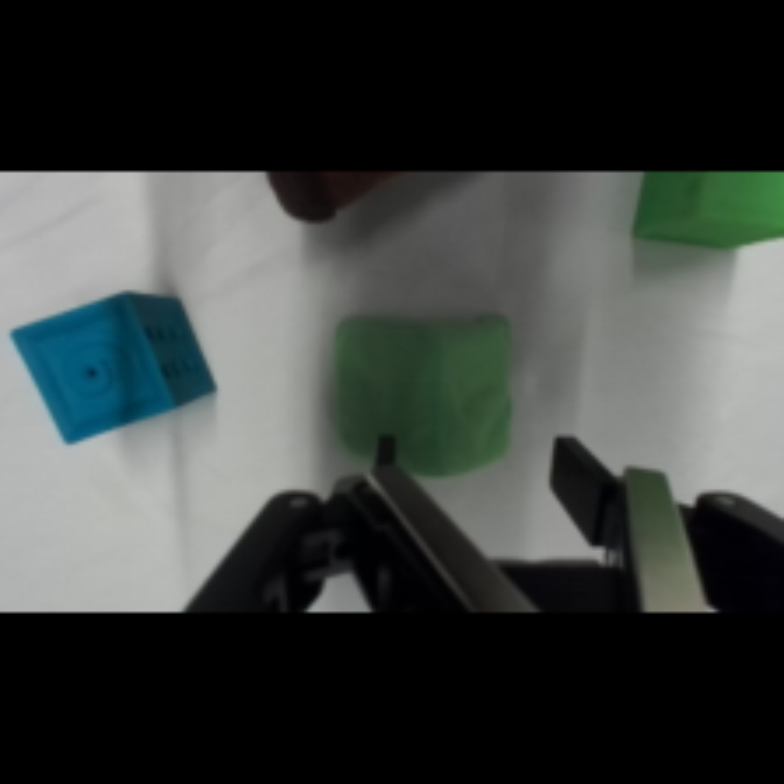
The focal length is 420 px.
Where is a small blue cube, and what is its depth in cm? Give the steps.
Location: (110, 362)
Opposite edges: (94, 305), (133, 421)
Apparent span = sqrt((133 - 94)^2 + (421 - 305)^2) = 122 px
Actual span ≈ 5.5 cm
Depth = focal length * actual span / apparent span = 420 * 5.5 / 122 = 18.9 cm
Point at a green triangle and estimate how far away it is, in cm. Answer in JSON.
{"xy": [425, 390], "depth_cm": 21.3}
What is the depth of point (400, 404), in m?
0.218
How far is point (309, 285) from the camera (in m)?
0.239
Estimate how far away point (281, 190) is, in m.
0.153
